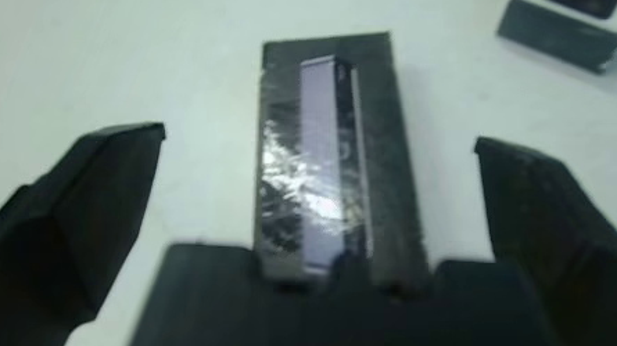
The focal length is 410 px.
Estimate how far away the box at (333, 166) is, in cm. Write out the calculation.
True size ≈ 5.2 cm
Edge pixels: (259, 173), (409, 160)
Apparent size = √((409 − 259)² + (173 − 160)²) = 151 px
Distance = focal length × true size ÷ apparent size = 410 × 5.2 ÷ 151 = 14.1 cm
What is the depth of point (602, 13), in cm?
17.3
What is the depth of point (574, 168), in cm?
16.3
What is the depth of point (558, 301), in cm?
7.4
